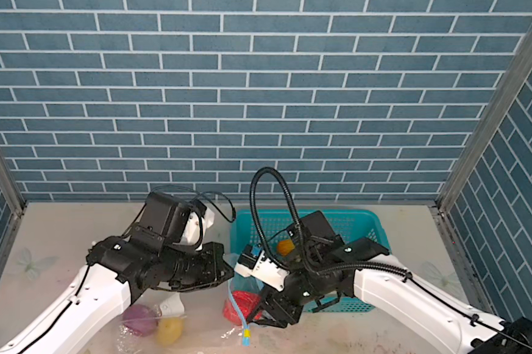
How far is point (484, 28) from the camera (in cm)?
90.7
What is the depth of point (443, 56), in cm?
94.8
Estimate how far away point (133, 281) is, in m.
0.55
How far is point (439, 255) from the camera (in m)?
1.15
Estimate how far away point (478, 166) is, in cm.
113.3
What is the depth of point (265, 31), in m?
0.91
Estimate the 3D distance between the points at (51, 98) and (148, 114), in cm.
22.1
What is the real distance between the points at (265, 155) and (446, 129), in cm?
44.0
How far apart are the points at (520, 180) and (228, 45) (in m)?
0.69
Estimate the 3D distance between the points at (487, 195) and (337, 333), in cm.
51.4
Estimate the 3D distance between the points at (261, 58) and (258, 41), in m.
0.04
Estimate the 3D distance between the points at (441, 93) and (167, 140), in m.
0.65
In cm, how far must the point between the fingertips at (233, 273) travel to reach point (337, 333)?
34.9
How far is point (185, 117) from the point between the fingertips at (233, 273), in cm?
45.9
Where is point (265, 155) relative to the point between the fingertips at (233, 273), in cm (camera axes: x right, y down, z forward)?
9.6, -27.8, 36.4
